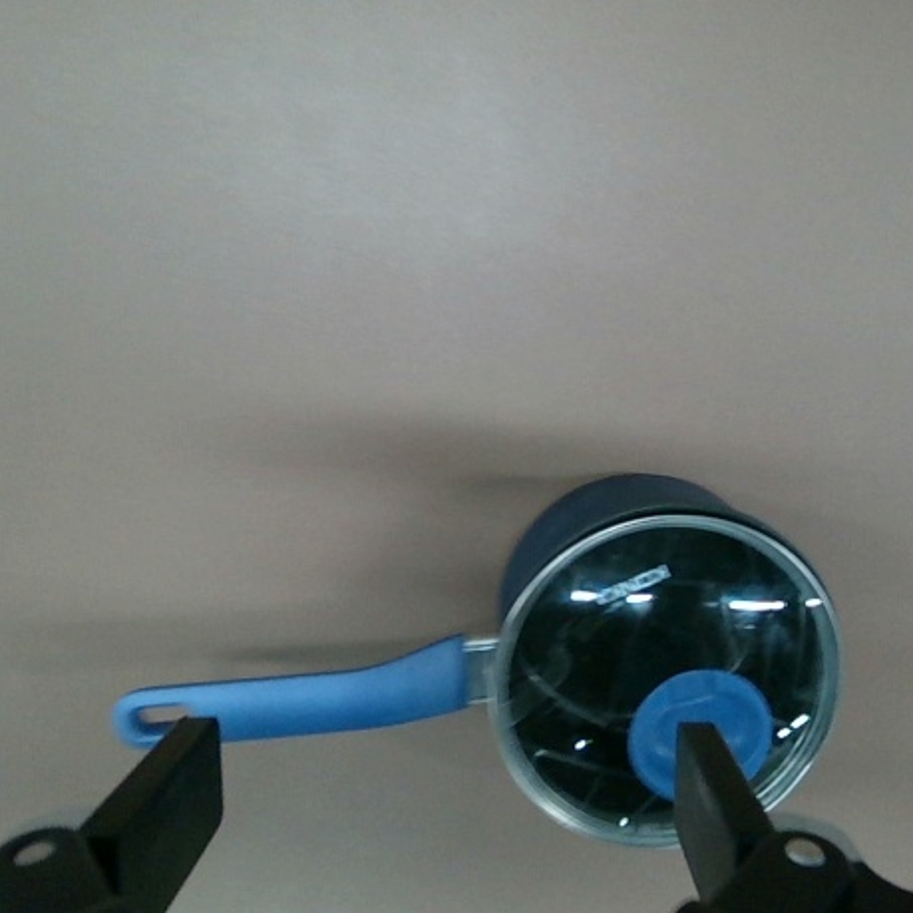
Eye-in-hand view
<question>If I'm facing the camera, should I look to my left or right of the handle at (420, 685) to find the lid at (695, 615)?</question>
<answer>Left</answer>
<question>If the lid started tipping sideways toward the handle, which side of the lid, left or right as the camera sees it, would need a brace?</question>
<answer>Left</answer>
